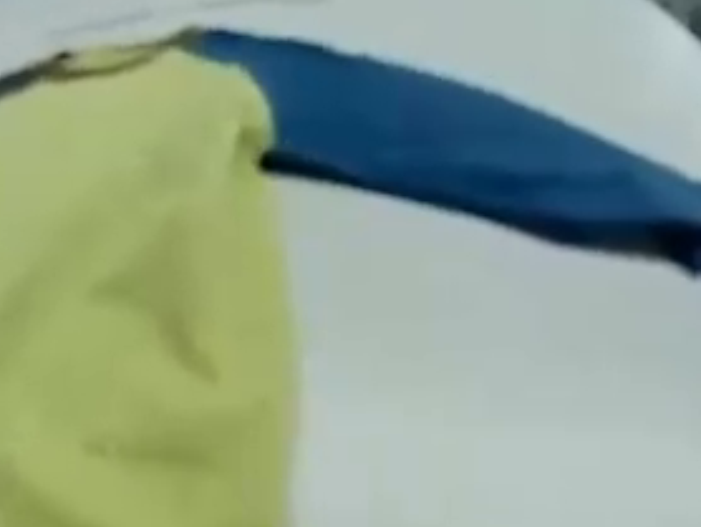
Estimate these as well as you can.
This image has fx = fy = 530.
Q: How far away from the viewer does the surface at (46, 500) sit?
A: Around 12.2 centimeters
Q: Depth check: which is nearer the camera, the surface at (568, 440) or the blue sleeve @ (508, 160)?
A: The surface at (568, 440)
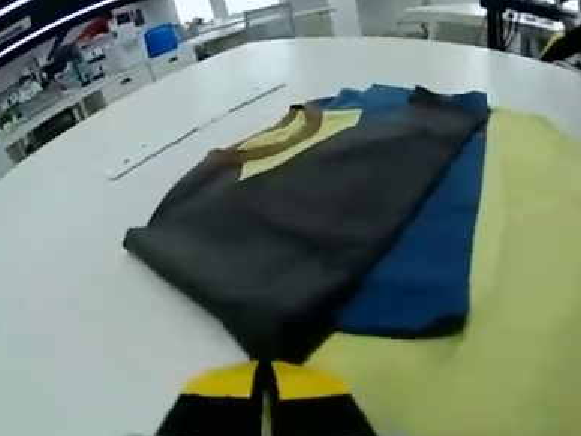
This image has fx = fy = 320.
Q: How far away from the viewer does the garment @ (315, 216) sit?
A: Around 19.5 centimeters
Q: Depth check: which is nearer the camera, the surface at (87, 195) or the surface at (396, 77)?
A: The surface at (87, 195)
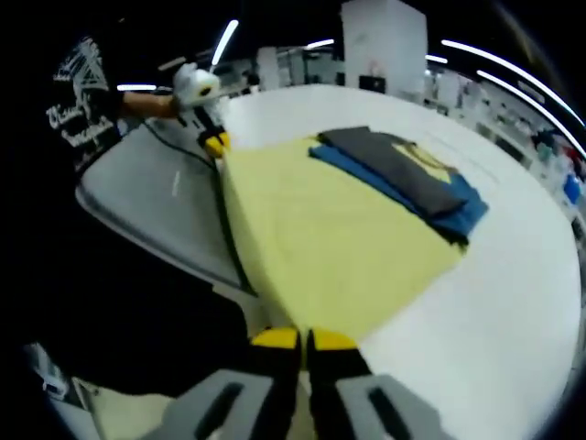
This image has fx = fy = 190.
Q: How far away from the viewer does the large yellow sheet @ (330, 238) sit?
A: Around 16.3 centimeters
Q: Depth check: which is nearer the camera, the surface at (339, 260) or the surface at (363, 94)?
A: The surface at (339, 260)
